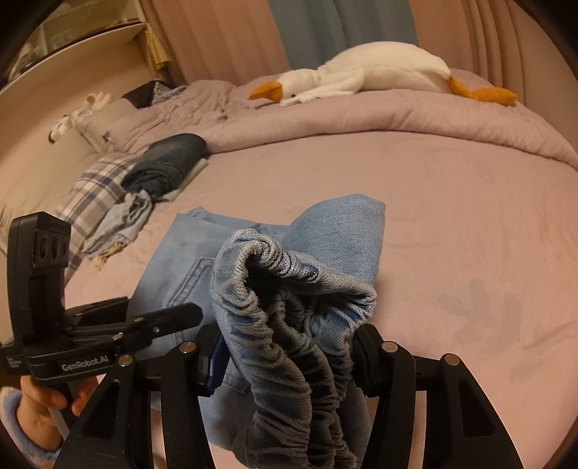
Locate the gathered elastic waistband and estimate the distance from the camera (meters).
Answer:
[289, 289], 0.093 meters

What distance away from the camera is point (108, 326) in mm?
94

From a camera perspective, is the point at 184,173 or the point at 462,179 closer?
the point at 462,179

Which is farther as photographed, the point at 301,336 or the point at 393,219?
the point at 393,219

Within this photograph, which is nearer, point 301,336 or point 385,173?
point 301,336

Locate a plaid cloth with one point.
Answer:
[98,188]

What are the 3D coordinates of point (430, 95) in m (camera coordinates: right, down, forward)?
(0.335, -0.358, 0.346)

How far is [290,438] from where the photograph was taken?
63mm

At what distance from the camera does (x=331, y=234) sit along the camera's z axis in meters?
0.116

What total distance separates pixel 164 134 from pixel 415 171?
2.670 feet

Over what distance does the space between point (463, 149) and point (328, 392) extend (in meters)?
0.447

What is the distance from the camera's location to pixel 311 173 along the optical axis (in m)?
0.361

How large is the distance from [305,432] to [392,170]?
13.57 inches

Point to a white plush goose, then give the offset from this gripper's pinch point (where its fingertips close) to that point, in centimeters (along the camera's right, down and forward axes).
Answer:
[379,72], offset (23.9, -49.3, 27.6)

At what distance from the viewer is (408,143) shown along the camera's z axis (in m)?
0.342

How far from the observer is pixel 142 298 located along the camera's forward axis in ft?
0.516

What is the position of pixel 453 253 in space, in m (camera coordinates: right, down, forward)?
(0.172, 0.006, 0.184)

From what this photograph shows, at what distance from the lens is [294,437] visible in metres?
0.066

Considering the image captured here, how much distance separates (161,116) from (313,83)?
60.4 centimetres

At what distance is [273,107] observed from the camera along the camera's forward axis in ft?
1.813
